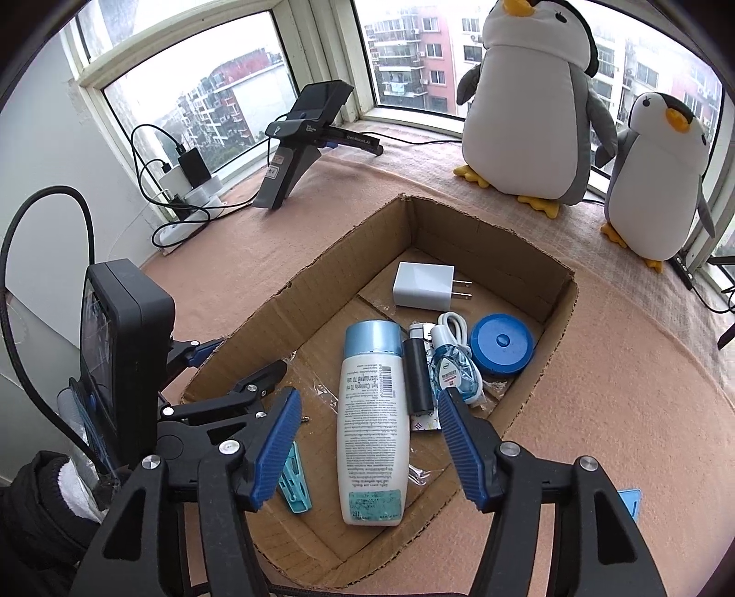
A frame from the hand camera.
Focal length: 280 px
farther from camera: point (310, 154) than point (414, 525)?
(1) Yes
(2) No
(1)
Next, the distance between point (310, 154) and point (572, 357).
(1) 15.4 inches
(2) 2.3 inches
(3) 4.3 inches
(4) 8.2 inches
(1)
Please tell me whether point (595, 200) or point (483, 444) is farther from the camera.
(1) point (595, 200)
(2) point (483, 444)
(1)
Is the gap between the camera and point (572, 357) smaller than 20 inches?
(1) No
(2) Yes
(2)
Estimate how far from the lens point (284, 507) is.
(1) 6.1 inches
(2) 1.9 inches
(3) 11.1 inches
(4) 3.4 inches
(1)
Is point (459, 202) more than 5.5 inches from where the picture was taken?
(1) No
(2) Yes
(2)
